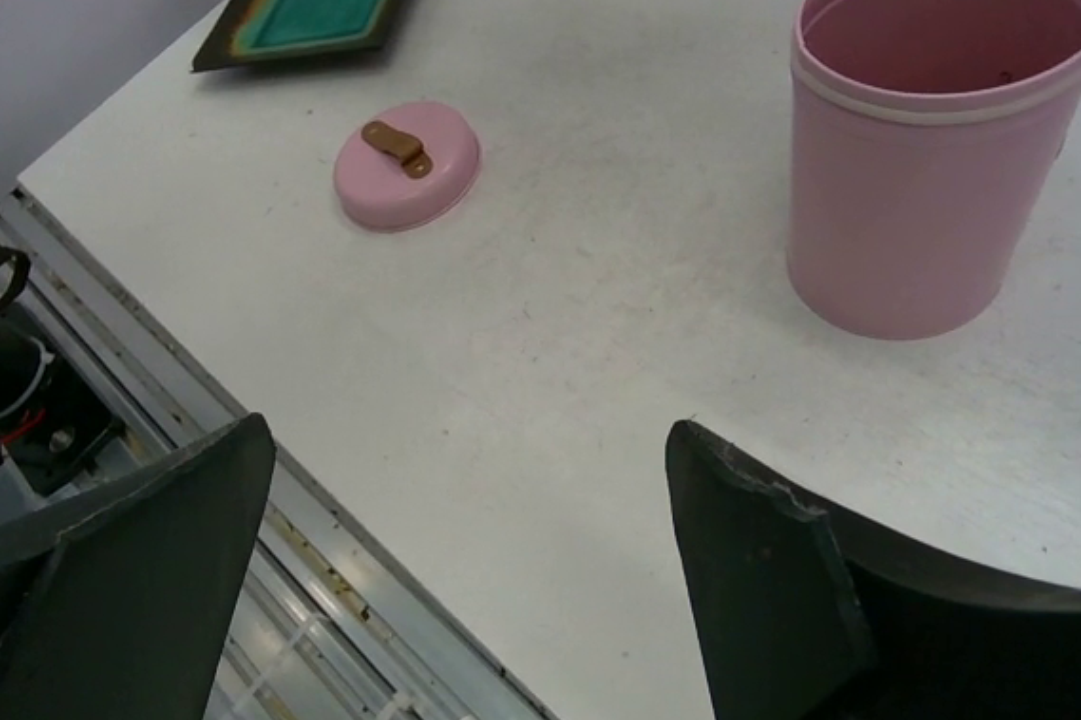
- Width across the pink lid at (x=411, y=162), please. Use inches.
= 4.1
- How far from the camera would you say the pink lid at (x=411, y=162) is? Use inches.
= 20.1
